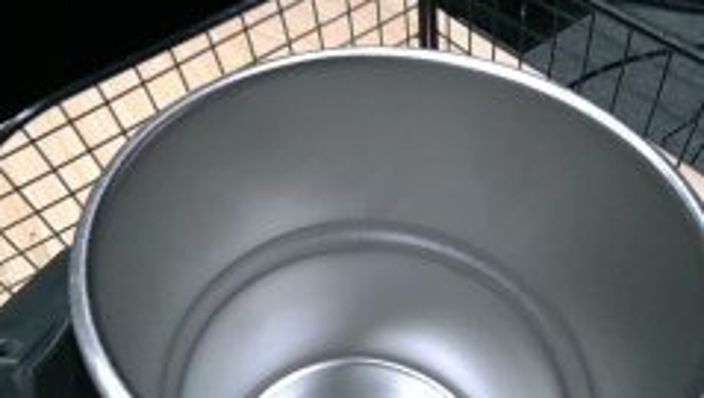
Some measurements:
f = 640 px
Q1. Find the depth of the point at (x=145, y=325). (Unit: centimeters) Leave out the unit.
A1. 8.4

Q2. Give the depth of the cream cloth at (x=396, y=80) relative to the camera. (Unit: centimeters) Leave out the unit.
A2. Cream cloth not found.

